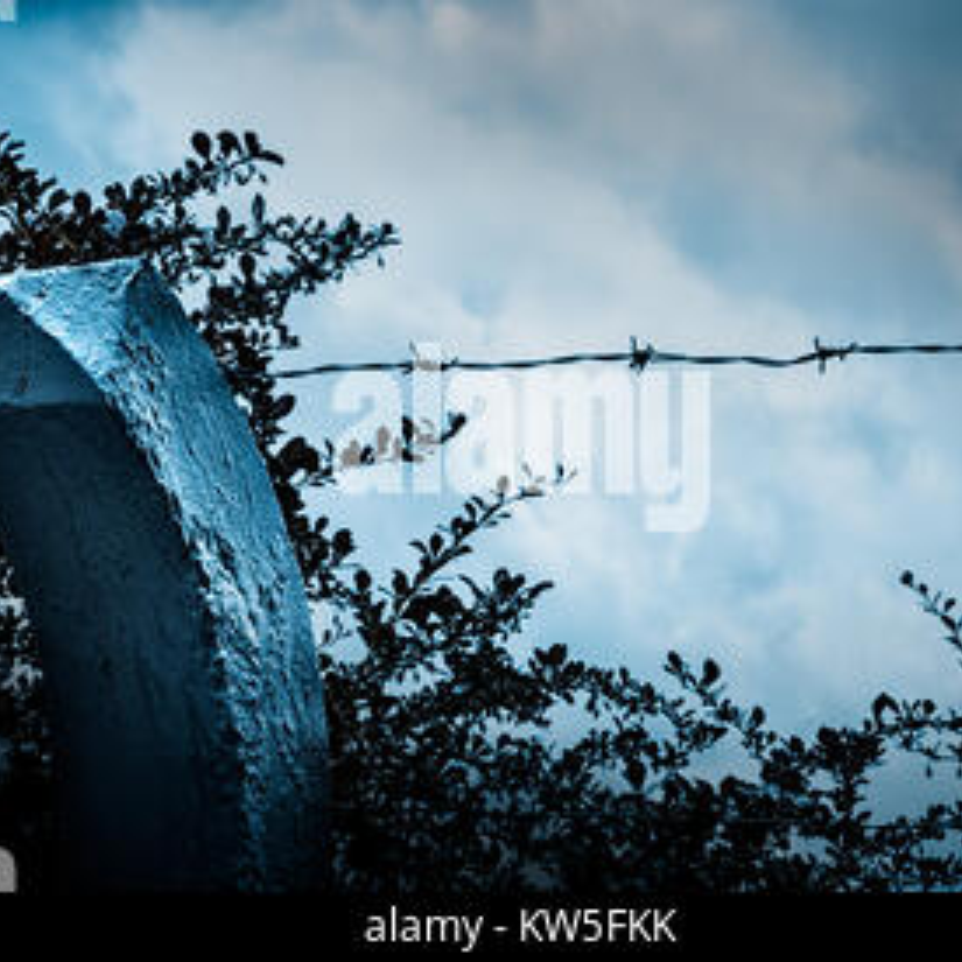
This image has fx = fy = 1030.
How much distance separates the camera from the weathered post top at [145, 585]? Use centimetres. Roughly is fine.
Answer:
51 cm
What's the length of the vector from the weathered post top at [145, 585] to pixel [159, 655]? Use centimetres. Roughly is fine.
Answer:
4 cm
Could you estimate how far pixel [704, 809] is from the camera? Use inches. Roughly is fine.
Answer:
27 in
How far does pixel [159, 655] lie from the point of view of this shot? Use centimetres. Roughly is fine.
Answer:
51 cm
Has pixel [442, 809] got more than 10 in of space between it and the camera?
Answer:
Yes
